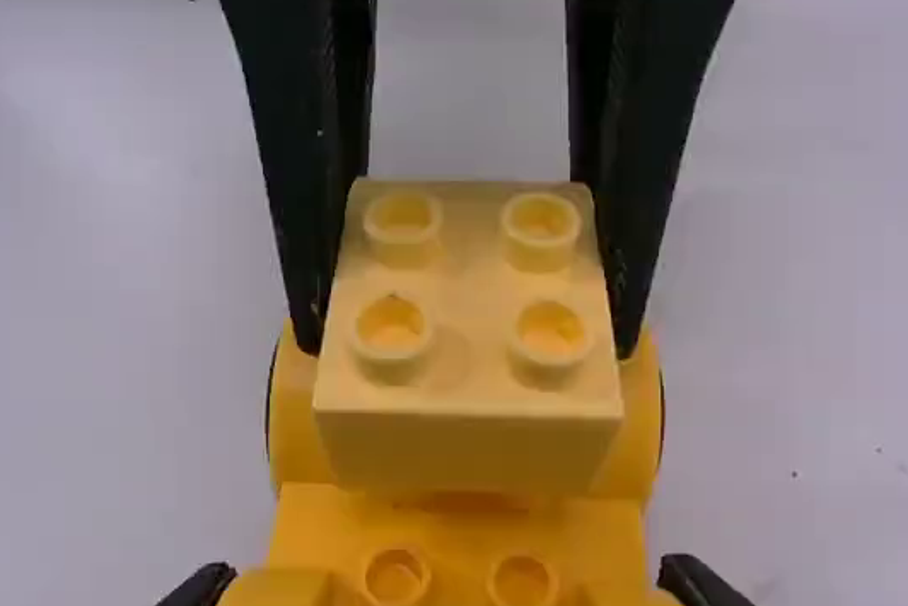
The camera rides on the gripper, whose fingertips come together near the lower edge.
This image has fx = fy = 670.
**fingers to the pale yellow block at [470, 330] how far
[centimeters] Tell me briefly.**
roughly 4.3cm

